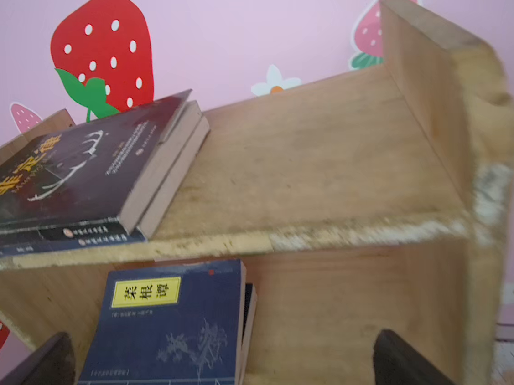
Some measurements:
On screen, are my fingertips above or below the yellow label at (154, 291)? The fingertips appear below the yellow label at (154, 291) in the image.
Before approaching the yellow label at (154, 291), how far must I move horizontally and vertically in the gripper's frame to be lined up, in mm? The sideways and vertical offset from the gripper's axis to the yellow label at (154, 291) is 89 mm left and 201 mm down.
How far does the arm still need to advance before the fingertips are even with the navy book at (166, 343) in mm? About 161 mm along the axis.
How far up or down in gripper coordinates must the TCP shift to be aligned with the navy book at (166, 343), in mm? The gripper's vertical error to the navy book at (166, 343), expressed in its own frame, is 212 mm down.
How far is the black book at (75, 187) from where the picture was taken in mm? The camera is 215 mm from the black book at (75, 187).
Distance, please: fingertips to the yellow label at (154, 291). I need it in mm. 311 mm, roughly.
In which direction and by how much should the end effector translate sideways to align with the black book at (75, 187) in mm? I'd say 105 mm left.
